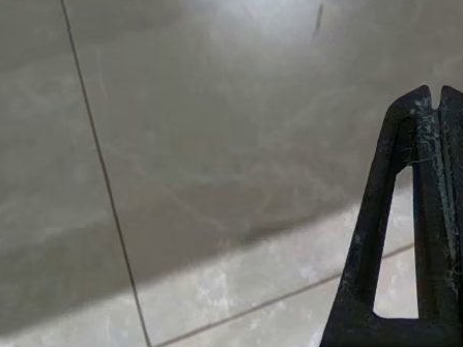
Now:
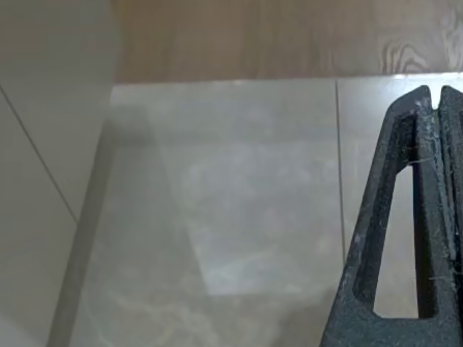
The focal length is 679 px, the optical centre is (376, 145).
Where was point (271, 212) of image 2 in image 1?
[10, 155]
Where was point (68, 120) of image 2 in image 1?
out of view
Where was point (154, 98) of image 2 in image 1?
out of view
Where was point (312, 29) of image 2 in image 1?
out of view
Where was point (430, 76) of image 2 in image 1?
out of view
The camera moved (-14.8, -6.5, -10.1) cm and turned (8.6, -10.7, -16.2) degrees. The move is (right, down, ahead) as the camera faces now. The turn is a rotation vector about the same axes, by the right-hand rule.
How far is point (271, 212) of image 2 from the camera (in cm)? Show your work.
Match in image 1: (10, 155)
Lens distortion: small
Corrected for the turn = (10, 155) rotated by (-8.6, 10.7, 16.2) degrees = (155, 173)
Disparity in x = 155 - 271 = -116 px
Pixels from centre = 155 - 376 = -221 px
Depth = (focal length * move right - pixels from centre * move ahead) / disparity = (679 * (-14.8) - (-221) * (-10.1)) / (-116) = (-10049.2 - 2232.1) / (-116) = -12281.3 / (-116) = 105.9 cm
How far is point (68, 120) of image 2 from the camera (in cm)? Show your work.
Match in image 1: out of view, so can't triangulate
Depth by eye: about 87.8 cm
